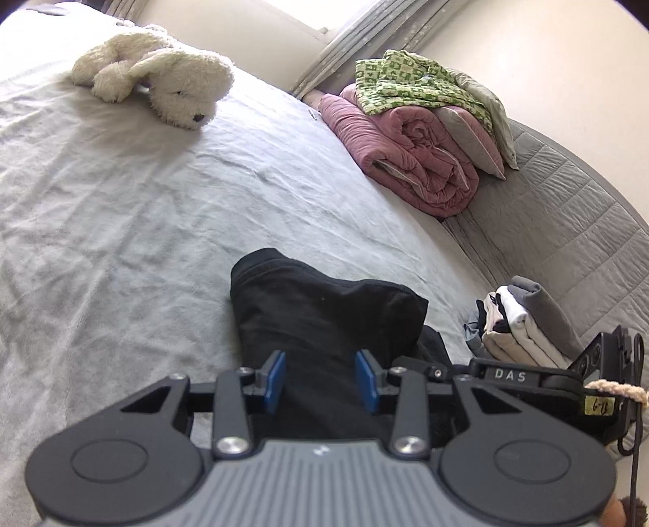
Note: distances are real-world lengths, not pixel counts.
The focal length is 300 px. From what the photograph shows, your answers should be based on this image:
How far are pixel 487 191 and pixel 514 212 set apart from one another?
0.149 m

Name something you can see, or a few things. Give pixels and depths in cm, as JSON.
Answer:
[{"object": "light grey bed sheet", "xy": [142, 226], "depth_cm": 19.8}]

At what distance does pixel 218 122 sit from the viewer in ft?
1.457

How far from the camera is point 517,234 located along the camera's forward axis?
0.885 m

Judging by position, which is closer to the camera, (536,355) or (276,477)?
(276,477)

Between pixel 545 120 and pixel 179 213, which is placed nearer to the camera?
pixel 179 213

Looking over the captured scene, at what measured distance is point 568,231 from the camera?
29.75 inches

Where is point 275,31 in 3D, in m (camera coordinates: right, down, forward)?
(-0.325, -1.849, 1.602)

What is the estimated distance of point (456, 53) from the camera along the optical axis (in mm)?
1498

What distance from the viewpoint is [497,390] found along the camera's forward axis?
8.0cm

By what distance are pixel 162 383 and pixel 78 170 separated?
22.4 cm

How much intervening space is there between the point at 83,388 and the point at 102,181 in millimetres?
179

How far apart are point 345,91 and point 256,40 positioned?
3.971 ft

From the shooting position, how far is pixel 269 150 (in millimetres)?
485

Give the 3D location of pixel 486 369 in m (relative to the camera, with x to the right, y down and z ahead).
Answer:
(0.100, 0.051, 0.159)

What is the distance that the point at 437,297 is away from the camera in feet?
1.674

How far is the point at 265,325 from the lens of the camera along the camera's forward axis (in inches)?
6.94

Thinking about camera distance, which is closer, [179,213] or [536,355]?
[179,213]
